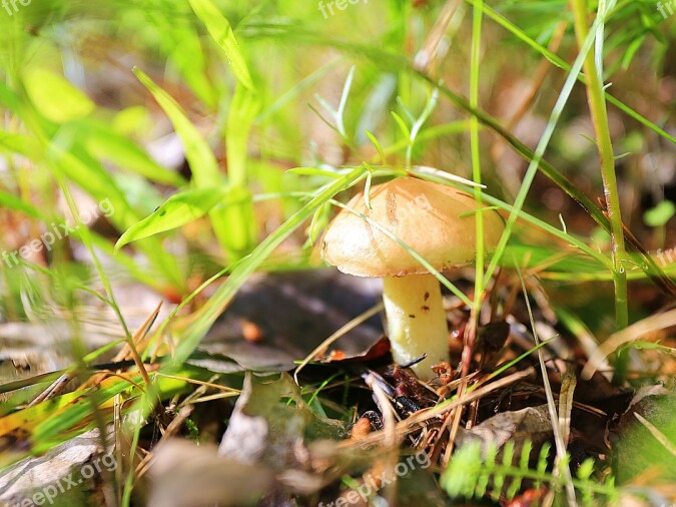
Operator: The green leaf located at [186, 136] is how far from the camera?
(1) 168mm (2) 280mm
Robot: 2
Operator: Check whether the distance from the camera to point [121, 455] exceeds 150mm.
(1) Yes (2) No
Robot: 1
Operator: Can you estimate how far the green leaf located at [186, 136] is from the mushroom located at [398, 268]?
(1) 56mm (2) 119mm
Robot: 2
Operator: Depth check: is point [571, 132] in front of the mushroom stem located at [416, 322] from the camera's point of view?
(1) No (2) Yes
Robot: 1
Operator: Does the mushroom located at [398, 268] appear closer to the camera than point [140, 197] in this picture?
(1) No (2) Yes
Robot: 2
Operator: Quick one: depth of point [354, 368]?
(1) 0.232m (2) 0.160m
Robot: 1
